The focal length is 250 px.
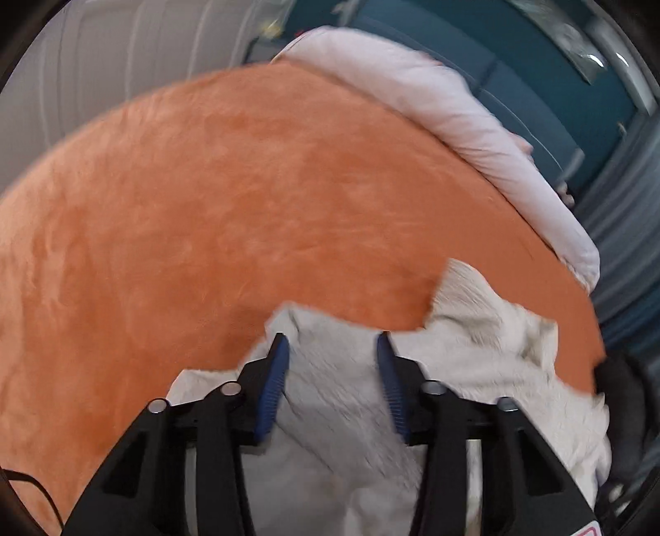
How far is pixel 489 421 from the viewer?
60 mm

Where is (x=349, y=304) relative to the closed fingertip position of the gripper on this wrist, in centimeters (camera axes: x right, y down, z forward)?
(1.4, -1.3, 8.1)

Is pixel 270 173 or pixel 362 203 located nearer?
pixel 270 173

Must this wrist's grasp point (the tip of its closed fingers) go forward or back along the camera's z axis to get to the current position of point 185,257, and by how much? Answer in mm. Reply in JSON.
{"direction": "forward", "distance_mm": 35}

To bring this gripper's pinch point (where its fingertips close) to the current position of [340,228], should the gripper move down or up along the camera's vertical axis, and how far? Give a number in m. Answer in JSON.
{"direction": "up", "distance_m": 0.086}

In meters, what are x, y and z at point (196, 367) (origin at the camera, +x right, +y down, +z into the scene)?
(-0.081, 0.054, 0.131)

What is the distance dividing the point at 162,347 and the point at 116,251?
3.37 inches

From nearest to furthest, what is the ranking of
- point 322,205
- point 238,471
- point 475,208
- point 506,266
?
point 238,471 < point 322,205 < point 506,266 < point 475,208

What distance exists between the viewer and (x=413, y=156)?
1.621 ft

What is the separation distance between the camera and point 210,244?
0.181 m

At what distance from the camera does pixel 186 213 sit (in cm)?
18.5

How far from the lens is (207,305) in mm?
156

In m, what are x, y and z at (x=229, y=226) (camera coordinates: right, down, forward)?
(-0.085, -0.043, 0.197)

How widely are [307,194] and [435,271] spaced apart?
17.4 centimetres

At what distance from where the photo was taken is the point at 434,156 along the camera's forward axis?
0.585 meters

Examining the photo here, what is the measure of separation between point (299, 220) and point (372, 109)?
1.887ft

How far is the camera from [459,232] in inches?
15.05

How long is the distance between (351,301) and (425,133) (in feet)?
2.370

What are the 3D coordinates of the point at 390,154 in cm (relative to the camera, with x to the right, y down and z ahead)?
(11.1, -23.7, 43.8)

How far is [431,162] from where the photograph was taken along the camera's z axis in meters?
0.535

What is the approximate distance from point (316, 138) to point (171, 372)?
36.1 cm

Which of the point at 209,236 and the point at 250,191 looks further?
the point at 250,191

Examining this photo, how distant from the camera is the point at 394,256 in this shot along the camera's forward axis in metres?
0.273

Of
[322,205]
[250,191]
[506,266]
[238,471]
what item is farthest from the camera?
[506,266]

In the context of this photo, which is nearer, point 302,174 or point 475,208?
point 302,174

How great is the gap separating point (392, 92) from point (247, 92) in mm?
473

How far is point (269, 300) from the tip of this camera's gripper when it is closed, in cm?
6.8
